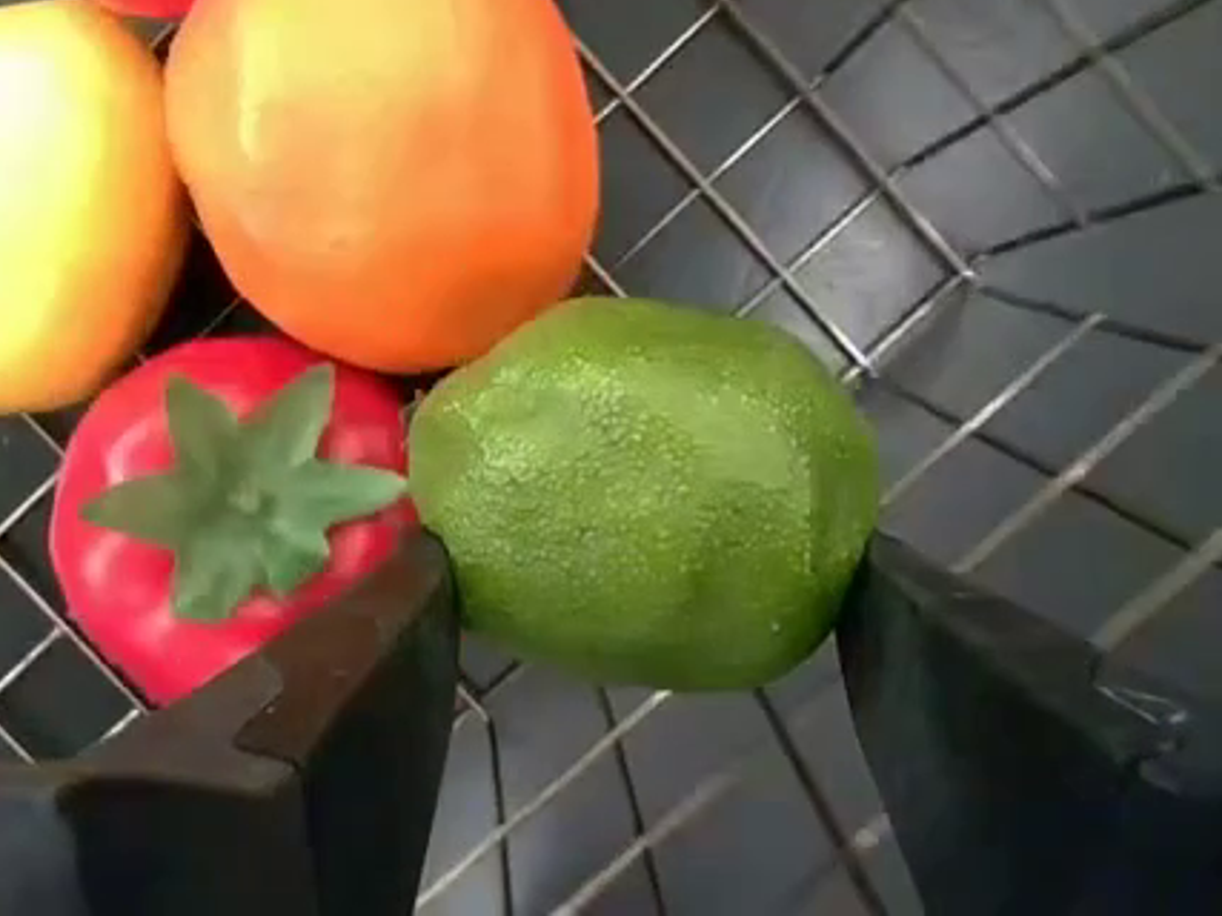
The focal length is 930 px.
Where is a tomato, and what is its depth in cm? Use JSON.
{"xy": [230, 513], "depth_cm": 14.3}
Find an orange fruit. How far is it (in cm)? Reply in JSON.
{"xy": [376, 101], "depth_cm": 13.2}
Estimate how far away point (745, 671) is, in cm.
10.2
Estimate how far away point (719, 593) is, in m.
0.097
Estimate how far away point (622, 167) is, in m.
0.200
